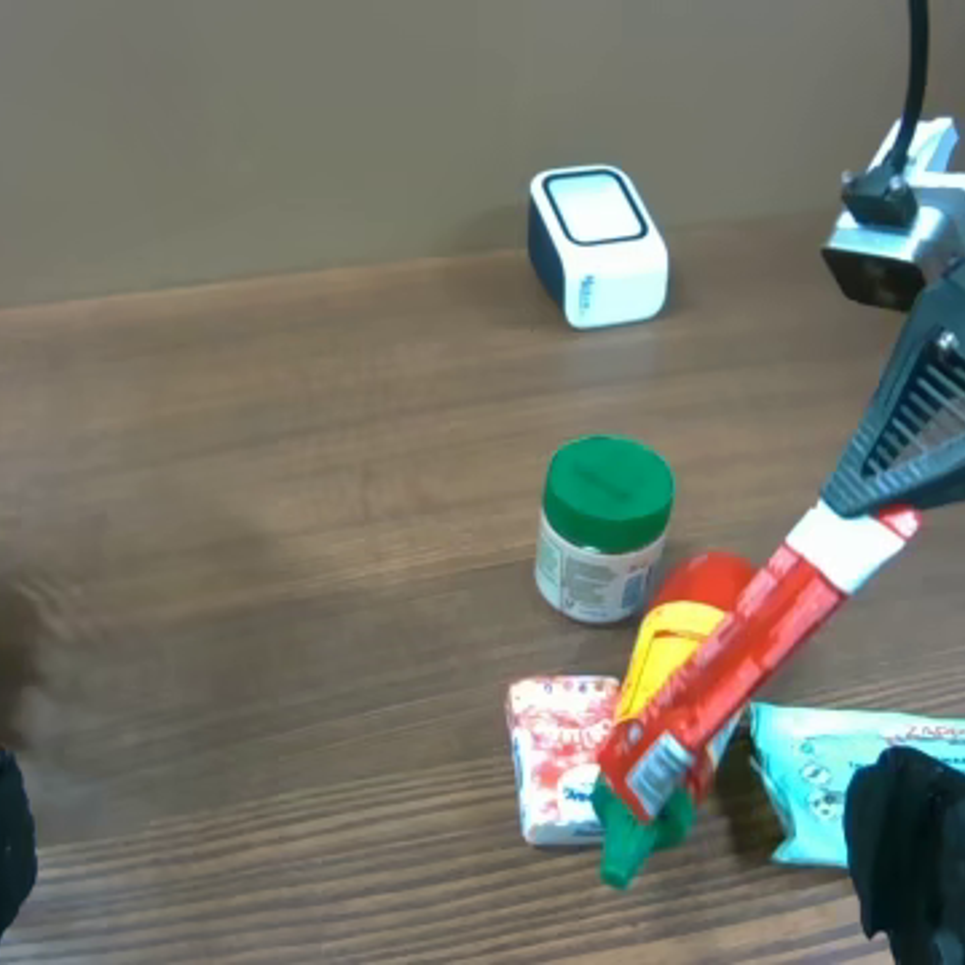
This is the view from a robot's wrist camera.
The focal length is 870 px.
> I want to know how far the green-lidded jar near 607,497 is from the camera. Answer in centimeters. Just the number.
43.8
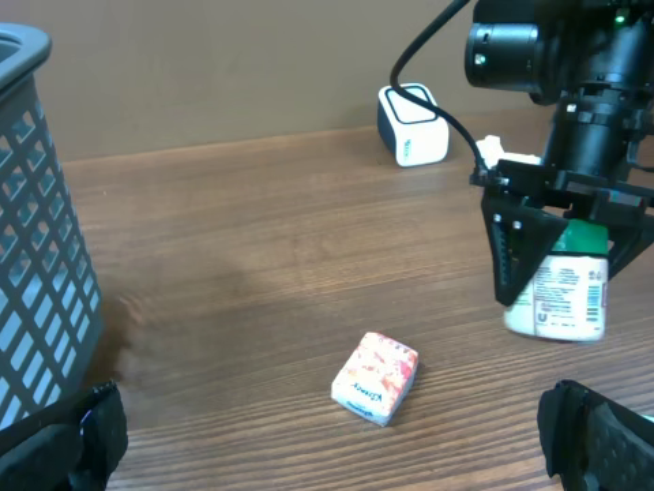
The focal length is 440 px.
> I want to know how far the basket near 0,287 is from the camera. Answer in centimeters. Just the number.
27.7
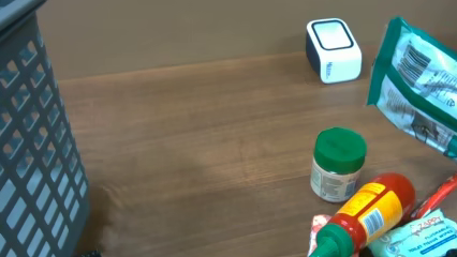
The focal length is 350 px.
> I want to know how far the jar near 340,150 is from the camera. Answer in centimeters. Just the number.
44.0
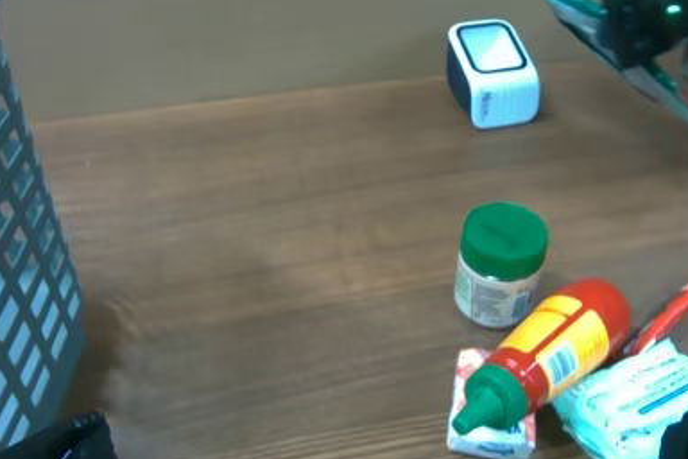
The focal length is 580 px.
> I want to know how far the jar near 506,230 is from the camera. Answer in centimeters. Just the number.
44.7
